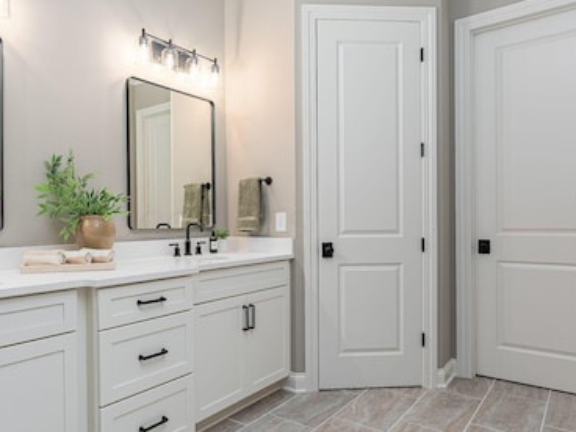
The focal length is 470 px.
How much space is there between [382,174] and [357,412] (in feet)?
4.61

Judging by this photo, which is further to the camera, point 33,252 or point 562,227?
point 562,227

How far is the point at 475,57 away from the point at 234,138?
65.4 inches

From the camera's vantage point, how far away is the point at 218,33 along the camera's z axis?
127 inches

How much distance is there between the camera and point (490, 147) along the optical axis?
330 cm

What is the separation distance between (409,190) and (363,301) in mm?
741

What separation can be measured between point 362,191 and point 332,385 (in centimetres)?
122

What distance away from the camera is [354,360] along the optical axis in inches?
119

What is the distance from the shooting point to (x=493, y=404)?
2890 millimetres

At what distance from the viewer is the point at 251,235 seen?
3.12 meters

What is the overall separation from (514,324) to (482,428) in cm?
93

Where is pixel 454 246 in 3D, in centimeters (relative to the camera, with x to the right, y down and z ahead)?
(107, 21, 335)

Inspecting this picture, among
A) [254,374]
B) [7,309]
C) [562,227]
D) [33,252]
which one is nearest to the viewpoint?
[7,309]

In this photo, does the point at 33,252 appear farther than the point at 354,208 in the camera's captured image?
No

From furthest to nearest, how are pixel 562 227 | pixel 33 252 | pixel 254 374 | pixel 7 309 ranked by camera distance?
pixel 562 227, pixel 254 374, pixel 33 252, pixel 7 309

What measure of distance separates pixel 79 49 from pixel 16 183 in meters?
0.79

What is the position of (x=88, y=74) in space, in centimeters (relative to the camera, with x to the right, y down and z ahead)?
(-104, -74, 230)

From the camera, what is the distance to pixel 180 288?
6.70 ft

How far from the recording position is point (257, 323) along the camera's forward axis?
265 centimetres

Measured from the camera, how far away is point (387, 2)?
308cm

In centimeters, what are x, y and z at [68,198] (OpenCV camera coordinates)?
(-104, -9, 208)

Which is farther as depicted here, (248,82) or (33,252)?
(248,82)

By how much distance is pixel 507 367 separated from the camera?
3.30m
